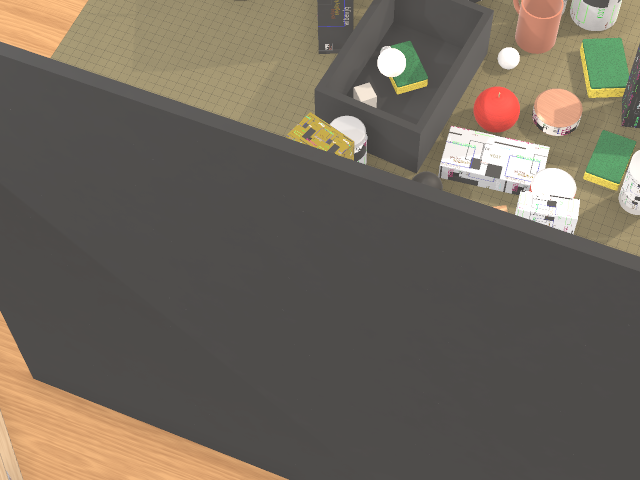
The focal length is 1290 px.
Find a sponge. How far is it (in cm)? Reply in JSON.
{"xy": [609, 160], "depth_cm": 223.0}
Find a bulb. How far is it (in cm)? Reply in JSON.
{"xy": [391, 62], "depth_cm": 226.5}
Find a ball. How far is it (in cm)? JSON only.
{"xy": [508, 58], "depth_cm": 233.7}
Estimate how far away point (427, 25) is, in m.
2.386
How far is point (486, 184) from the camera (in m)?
2.227
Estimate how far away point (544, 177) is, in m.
2.117
